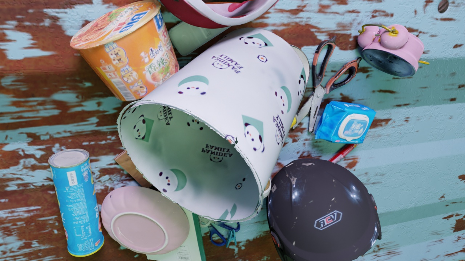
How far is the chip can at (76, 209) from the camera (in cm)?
65.5
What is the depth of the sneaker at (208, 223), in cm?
72.3
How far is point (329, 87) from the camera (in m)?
0.74
